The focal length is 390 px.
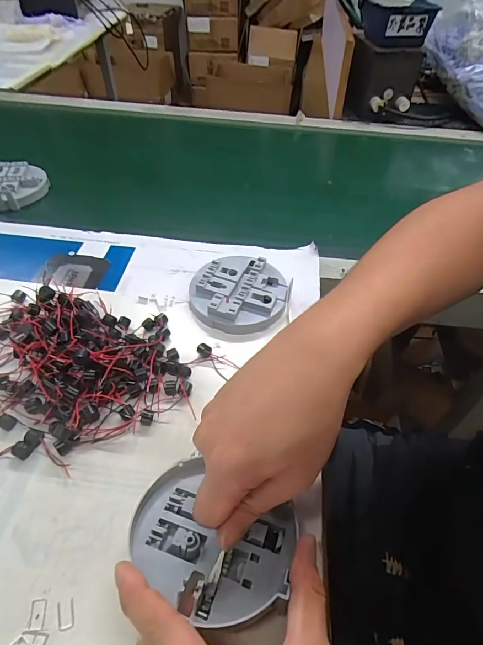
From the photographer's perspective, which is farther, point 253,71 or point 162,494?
point 253,71

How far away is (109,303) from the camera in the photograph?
0.413 meters

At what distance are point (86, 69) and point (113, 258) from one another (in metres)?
2.028

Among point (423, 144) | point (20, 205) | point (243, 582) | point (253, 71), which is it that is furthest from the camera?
point (253, 71)

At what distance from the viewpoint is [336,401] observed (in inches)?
8.49

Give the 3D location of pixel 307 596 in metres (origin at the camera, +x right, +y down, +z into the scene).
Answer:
(0.037, 0.152, 0.212)

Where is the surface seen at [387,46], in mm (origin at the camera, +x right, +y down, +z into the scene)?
(272, -509, 739)

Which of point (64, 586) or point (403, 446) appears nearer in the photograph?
point (64, 586)

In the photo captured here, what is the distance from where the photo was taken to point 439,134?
76.2cm

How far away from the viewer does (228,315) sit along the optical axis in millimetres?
384

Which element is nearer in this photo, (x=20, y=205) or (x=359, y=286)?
(x=359, y=286)

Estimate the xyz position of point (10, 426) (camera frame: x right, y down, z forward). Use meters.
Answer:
(-0.185, 0.083, 0.316)

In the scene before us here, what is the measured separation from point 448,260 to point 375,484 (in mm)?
250

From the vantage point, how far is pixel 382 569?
0.355 meters

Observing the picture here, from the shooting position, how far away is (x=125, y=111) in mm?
792

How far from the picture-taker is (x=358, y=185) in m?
0.855

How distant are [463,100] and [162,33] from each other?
1894 millimetres

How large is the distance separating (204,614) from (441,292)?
261 millimetres

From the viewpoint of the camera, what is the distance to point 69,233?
0.496 meters

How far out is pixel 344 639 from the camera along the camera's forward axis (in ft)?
1.081

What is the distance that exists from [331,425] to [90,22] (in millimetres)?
1477

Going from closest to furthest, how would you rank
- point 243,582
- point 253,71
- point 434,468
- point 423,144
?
1. point 243,582
2. point 434,468
3. point 423,144
4. point 253,71

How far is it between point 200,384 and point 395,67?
757 millimetres
